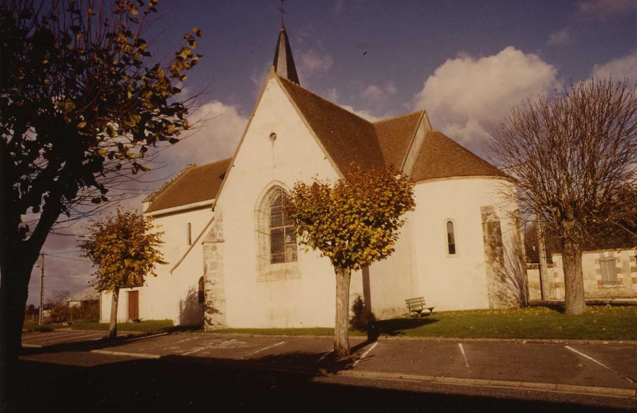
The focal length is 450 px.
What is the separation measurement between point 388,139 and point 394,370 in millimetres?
18764

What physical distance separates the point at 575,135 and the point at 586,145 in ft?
1.84

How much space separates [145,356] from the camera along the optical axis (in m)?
15.5

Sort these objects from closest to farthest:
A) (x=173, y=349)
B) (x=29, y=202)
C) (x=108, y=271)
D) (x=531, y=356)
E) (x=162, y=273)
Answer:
(x=29, y=202) → (x=531, y=356) → (x=173, y=349) → (x=108, y=271) → (x=162, y=273)

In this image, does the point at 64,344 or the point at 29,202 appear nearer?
the point at 29,202

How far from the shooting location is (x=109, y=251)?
67.8 feet

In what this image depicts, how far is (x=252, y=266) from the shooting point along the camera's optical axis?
72.7 feet

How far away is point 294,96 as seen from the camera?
22.9m

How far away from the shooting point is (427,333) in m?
15.2

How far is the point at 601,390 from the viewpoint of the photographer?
8047mm

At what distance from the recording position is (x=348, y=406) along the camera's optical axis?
771 cm

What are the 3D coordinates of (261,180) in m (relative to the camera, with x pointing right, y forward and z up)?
(-2.85, 22.56, 1.29)

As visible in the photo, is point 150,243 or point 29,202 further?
point 150,243

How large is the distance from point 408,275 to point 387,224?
11.3m

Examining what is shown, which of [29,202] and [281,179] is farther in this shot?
[281,179]

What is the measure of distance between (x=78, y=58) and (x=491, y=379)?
918 cm

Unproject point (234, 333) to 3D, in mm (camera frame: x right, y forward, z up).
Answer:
(-3658, 19578, -5532)

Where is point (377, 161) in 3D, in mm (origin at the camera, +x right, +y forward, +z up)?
(3223, 24703, 2478)

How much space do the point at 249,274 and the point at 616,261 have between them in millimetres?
26076

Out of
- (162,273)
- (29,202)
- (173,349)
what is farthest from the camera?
(162,273)

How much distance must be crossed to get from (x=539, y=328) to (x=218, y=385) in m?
10.5

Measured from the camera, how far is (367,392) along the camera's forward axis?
8.75m

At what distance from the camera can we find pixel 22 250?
16.5ft
